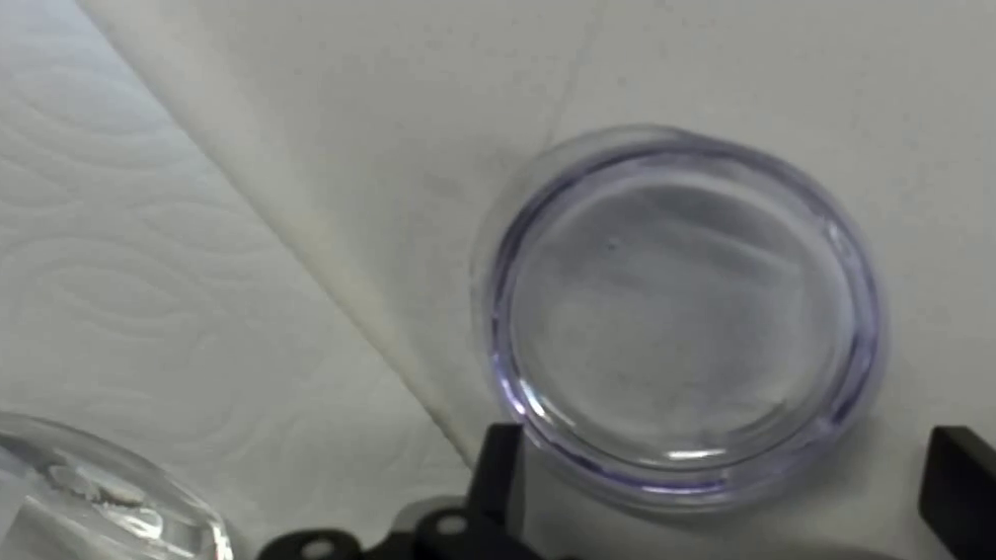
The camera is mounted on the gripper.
1. Looking at the picture, what's the actual width of the lid, in cm?
8.7 cm.
2. How far away does the lid sit from the point where this was shot, in cm?
15.8 cm.
